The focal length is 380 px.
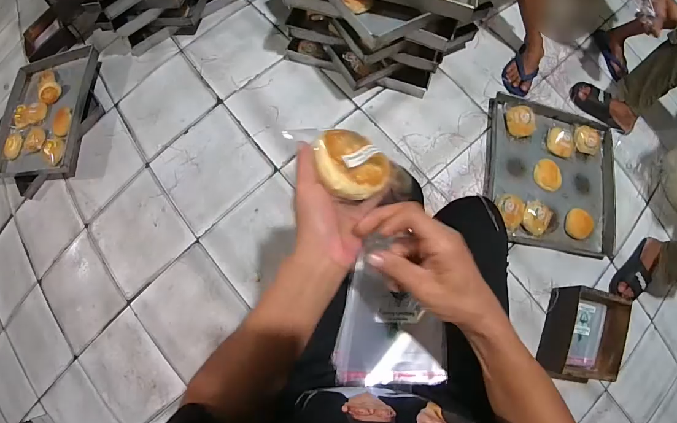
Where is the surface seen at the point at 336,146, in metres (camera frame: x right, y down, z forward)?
(-0.002, -0.073, 0.423)

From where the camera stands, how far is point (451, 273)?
322 millimetres

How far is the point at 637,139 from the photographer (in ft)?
3.656

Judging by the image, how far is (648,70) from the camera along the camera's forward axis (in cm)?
82.0

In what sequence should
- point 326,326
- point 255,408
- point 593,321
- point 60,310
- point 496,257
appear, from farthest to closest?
point 60,310, point 593,321, point 496,257, point 326,326, point 255,408

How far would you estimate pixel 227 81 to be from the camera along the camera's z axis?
1.110 metres

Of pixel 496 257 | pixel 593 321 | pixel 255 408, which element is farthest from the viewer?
pixel 593 321

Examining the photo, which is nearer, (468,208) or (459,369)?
(459,369)

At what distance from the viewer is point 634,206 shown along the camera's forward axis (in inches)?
40.43

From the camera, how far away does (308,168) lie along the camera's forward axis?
400 mm

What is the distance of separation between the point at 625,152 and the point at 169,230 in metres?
1.561

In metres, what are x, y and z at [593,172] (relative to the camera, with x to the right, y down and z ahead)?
(0.840, -0.132, 1.038)

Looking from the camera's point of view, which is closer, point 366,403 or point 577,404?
point 366,403

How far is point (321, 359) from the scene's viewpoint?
0.428 metres

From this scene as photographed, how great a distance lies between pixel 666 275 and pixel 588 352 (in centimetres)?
35.7

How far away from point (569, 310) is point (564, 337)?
0.235 feet

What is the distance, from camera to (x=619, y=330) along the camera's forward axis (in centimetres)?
80.4

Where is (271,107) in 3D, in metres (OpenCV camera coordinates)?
(-0.203, -0.310, 1.094)

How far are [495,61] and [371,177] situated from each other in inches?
38.30

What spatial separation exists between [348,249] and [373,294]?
0.113 m

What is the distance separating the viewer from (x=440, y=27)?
2.764 feet

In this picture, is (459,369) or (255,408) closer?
(255,408)

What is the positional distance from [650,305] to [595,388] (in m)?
0.357
